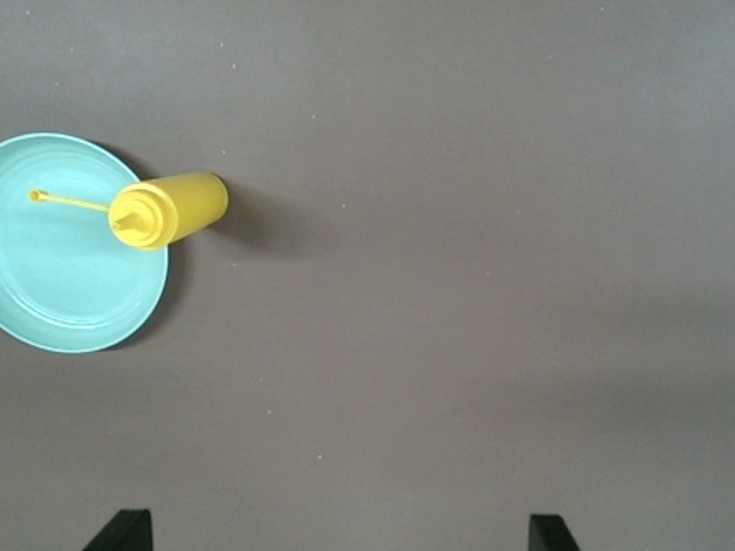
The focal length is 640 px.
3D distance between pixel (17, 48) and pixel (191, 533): 19.1 inches
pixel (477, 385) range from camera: 23.4 inches
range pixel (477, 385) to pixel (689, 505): 9.5 inches
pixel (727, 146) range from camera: 21.0 inches
